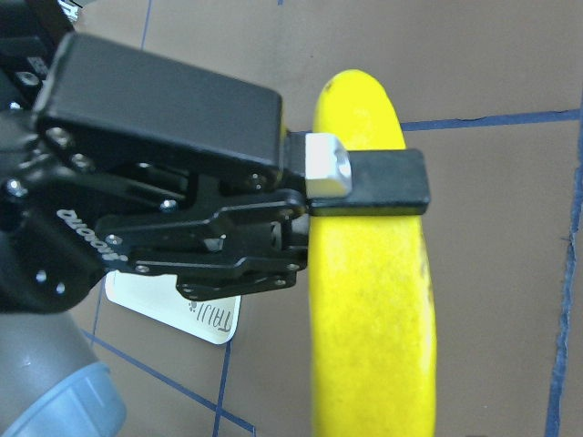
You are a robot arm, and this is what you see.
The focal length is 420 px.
Input: Who's farther from the camera here, the spot at pixel (x=384, y=277) or the spot at pixel (x=465, y=25)?
Output: the spot at pixel (x=465, y=25)
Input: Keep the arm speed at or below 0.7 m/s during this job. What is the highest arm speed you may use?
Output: 0.7 m/s
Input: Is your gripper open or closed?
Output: Closed around a yellow object.
Input: Estimate how far the spot at pixel (x=465, y=25) lies from the banana @ (x=373, y=301) in the physical scene. Give it in metres. Roughly is fine.
Output: 0.41 m
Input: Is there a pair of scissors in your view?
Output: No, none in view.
Input: Who's farther from the camera here, the spot at pixel (x=502, y=412) or the spot at pixel (x=194, y=190)?
Output: the spot at pixel (x=502, y=412)
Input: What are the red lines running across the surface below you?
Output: The lines are blue, not red.
Input: Going by depth from the camera, is the spot at pixel (x=244, y=417) the nearer one relative to the banana @ (x=373, y=301)? (Y/N)
Output: N
